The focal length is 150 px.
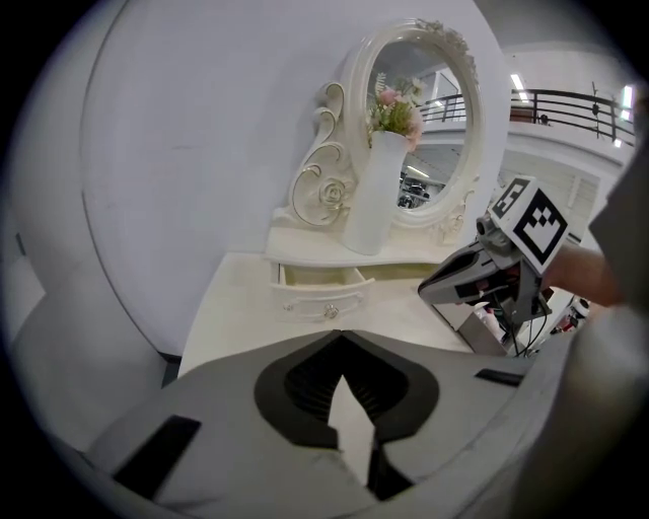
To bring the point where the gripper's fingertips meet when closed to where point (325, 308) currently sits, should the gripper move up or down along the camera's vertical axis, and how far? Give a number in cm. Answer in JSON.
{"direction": "down", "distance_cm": 2.8}

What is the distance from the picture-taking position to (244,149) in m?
0.25

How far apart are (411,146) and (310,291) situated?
1.033ft

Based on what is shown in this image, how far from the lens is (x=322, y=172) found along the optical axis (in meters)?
0.30

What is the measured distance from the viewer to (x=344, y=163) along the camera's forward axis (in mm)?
295

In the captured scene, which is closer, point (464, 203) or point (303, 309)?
point (303, 309)

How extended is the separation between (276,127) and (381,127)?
0.671 ft

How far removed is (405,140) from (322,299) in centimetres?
30.5

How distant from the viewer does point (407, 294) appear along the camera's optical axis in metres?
0.37

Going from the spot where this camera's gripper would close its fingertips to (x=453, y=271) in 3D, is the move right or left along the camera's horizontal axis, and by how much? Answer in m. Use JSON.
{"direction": "right", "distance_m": 0.170}

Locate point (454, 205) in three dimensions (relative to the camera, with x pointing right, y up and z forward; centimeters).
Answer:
(44.5, 18.2, 45.0)

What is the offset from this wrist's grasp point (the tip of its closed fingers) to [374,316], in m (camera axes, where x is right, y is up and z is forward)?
(0.078, -0.068, 0.175)

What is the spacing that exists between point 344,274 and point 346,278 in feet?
0.04

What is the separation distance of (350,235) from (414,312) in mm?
227

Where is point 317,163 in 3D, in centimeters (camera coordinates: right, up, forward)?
(-2.8, 18.9, 28.5)

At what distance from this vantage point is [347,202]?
335 millimetres

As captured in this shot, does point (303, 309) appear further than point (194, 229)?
No

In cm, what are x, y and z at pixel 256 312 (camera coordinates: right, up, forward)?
(-12.8, -9.7, 23.6)

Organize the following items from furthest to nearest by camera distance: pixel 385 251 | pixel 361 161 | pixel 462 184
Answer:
pixel 462 184 > pixel 385 251 > pixel 361 161

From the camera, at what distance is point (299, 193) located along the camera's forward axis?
0.989ft

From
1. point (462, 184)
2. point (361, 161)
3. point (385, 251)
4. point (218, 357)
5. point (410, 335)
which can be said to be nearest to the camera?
point (218, 357)

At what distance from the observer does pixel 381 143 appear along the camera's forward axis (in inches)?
8.94

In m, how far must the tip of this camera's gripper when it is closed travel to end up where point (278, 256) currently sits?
0.17

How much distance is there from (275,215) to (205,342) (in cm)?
27.2

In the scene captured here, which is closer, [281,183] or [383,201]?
[383,201]

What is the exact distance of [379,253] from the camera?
33.2 cm

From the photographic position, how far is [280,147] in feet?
0.89
